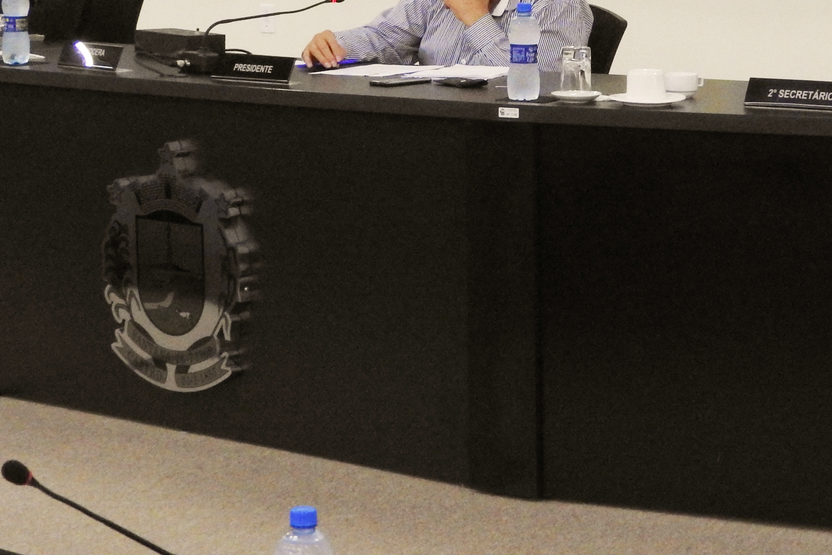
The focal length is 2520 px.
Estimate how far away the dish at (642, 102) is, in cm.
520.6
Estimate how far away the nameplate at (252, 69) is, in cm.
579.1
